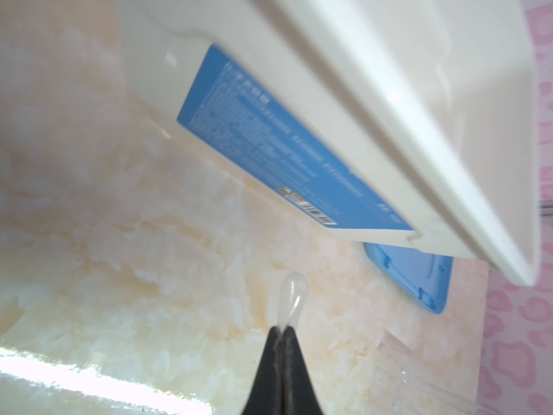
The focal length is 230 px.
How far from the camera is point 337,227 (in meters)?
0.247

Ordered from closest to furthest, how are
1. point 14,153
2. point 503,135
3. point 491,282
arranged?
1. point 14,153
2. point 503,135
3. point 491,282

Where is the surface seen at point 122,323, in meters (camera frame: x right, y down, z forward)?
(-0.112, 0.079, 0.171)

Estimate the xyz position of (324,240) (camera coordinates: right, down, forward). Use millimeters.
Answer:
(60, 38, 287)

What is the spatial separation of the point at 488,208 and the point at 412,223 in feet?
0.179

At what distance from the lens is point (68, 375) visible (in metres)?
0.153

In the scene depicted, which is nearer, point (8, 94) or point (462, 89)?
point (8, 94)

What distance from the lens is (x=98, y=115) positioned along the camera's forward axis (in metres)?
0.173

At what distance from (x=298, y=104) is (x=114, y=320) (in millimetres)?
185

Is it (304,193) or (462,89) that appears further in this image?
(462,89)

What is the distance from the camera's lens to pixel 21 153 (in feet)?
0.490

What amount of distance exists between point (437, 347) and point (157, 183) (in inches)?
20.64

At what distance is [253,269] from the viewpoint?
0.231 meters

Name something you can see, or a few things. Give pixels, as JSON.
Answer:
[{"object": "dropper", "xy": [292, 298]}]

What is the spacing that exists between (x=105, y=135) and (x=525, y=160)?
342 mm

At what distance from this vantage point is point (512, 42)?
0.223 m

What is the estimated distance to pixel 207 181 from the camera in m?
0.213

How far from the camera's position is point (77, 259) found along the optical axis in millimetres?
160
